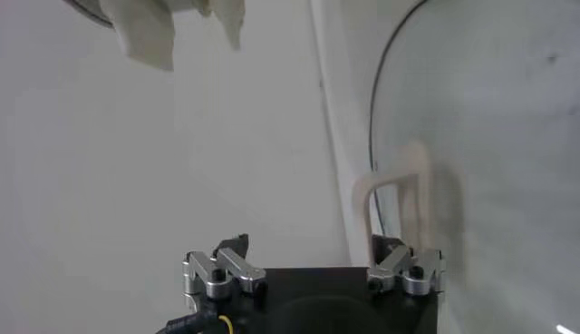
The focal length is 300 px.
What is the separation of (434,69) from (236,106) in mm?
363

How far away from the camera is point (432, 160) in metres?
0.221

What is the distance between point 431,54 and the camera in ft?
0.642

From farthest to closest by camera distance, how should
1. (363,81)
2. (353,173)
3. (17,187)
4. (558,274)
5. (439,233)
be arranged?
(17,187)
(353,173)
(363,81)
(439,233)
(558,274)

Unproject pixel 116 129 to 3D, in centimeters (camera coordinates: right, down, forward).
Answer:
(-28.8, -6.6, 48.3)

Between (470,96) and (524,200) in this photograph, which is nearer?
(524,200)

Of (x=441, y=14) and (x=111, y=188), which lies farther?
(x=111, y=188)

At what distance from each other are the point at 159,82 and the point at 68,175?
0.707 feet

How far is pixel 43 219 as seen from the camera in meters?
0.490

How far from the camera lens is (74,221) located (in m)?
0.496

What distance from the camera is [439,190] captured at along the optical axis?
0.220 m

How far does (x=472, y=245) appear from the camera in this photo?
19.5 centimetres

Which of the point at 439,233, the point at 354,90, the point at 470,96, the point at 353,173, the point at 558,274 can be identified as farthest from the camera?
the point at 353,173

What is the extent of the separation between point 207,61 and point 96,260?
38.9 centimetres

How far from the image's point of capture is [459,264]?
0.215 m

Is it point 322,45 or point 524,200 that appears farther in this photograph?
point 322,45

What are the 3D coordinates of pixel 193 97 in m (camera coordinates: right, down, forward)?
(-0.164, -0.119, 0.491)

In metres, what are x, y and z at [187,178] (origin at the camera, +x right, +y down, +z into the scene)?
(-0.181, 0.015, 0.510)

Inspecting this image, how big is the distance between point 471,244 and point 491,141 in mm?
75

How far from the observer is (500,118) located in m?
0.151

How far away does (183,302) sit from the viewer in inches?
21.29

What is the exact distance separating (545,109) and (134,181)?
1.740 feet

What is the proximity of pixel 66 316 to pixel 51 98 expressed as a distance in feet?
1.223
